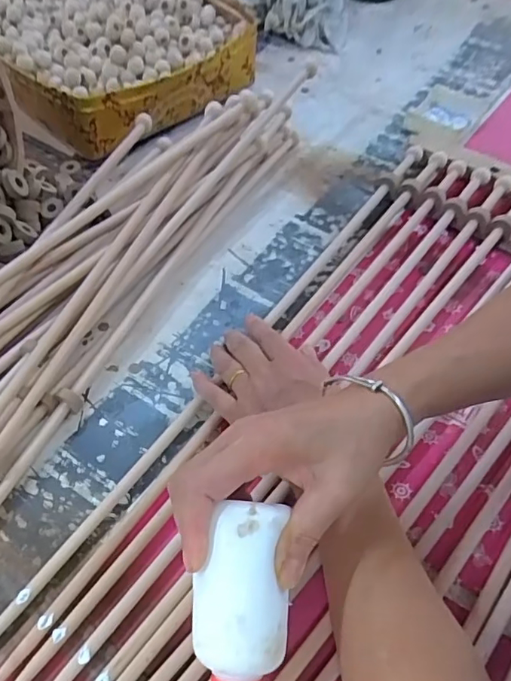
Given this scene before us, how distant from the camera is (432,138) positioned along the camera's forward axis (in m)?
0.71

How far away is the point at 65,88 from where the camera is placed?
64.7 cm

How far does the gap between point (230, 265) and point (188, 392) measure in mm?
168

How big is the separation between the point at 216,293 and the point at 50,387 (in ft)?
0.65

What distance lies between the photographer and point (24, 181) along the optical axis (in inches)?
21.10

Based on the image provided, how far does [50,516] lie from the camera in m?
0.37

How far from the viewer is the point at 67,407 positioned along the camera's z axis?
42.1cm

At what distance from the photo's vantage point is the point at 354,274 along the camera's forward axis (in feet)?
1.91

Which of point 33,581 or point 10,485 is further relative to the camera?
point 10,485

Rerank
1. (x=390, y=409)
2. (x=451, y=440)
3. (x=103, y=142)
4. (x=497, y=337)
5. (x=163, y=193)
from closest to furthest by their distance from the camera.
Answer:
(x=390, y=409) < (x=497, y=337) < (x=451, y=440) < (x=163, y=193) < (x=103, y=142)

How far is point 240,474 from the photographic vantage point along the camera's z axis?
27.3cm

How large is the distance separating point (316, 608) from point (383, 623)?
6.9 cm

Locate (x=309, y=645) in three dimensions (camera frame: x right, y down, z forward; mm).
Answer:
(37, 209, 319)

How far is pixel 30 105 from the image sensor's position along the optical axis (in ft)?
2.21

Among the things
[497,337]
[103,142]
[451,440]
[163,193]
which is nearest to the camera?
[497,337]

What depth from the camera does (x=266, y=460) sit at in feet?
0.92

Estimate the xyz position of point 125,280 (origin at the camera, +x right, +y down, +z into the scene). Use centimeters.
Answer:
(-13.3, -5.0, 52.0)

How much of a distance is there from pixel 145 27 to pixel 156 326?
0.39 metres

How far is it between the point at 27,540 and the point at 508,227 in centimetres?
54.8

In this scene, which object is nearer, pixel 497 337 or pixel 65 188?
pixel 497 337

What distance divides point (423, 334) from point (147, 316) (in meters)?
0.26

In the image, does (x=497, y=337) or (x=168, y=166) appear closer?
(x=497, y=337)

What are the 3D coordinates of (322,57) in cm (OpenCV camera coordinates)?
(7.0, -35.3, 84.5)
